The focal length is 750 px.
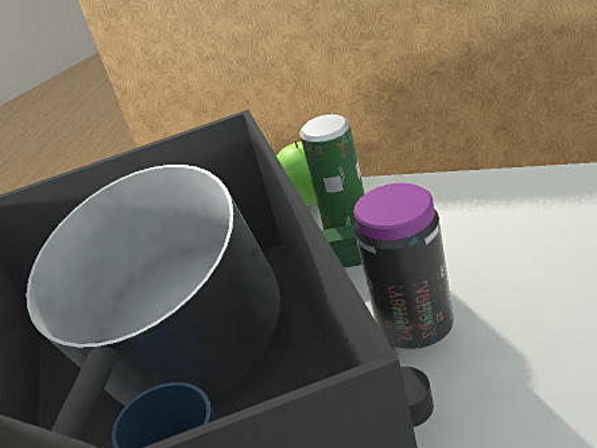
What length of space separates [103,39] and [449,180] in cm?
58.6

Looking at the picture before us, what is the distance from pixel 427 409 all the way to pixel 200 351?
0.190 meters

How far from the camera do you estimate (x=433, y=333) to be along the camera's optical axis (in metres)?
0.665

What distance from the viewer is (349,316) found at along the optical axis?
526mm

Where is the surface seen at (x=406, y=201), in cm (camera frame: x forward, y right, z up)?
(62.5, 8.9, 1.8)

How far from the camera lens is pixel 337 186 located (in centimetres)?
79.3

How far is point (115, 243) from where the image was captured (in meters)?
0.750

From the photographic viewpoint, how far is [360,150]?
1152 mm

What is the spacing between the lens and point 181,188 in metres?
0.721

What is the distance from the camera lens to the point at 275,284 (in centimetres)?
70.2

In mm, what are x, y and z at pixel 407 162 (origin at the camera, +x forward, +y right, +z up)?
(1145, 165, 92)

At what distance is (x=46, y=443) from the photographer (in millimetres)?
311

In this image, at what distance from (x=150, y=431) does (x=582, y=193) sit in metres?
0.515

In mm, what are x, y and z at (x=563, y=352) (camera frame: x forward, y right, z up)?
(638, 223, -108)

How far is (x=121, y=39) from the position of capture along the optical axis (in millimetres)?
1138
